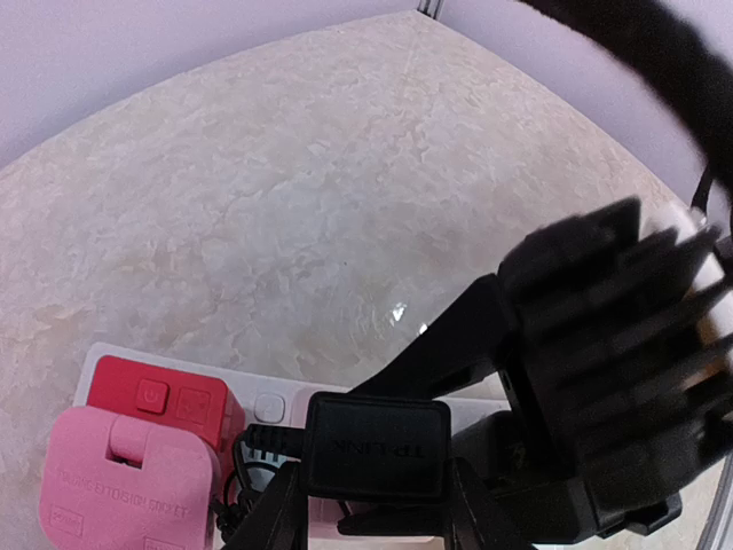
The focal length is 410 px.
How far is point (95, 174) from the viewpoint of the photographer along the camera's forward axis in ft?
0.967

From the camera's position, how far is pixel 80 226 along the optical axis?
0.266 meters

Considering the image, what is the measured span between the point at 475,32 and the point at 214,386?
723 millimetres

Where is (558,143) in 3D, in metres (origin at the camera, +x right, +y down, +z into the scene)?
(0.237, -0.164, 0.448)

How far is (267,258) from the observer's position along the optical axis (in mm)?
284

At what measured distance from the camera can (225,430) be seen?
143 millimetres

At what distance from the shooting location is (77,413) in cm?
11.3

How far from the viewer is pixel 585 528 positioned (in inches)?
3.20

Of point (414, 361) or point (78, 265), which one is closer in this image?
point (414, 361)

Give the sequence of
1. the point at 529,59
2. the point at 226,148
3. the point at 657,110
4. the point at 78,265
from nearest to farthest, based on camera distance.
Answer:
the point at 78,265
the point at 226,148
the point at 657,110
the point at 529,59

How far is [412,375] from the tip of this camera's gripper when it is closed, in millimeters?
35

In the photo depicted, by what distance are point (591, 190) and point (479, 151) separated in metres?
0.144

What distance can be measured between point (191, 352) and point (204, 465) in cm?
13.6

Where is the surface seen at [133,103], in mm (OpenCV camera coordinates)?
(-246, -181, 350)

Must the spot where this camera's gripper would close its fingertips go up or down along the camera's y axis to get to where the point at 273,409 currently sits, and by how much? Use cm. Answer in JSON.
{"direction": "down", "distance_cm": 2.9}

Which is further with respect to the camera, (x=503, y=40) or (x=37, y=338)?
(x=503, y=40)

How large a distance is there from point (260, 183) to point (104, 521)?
27.3 centimetres

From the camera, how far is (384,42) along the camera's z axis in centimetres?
50.0

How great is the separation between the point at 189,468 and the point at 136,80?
16.80 inches

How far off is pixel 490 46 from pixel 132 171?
61.1 centimetres

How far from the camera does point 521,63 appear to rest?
1.934ft

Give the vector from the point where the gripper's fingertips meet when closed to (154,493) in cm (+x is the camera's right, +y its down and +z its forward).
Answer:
(-7.1, 2.0, 1.2)

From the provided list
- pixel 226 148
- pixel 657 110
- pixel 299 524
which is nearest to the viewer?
pixel 299 524

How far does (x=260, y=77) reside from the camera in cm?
40.3

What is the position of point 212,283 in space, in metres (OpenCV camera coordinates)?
(-0.107, 0.005, 0.265)

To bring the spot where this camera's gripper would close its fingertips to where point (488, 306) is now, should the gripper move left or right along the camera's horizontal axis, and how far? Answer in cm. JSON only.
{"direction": "right", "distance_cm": 3.3}
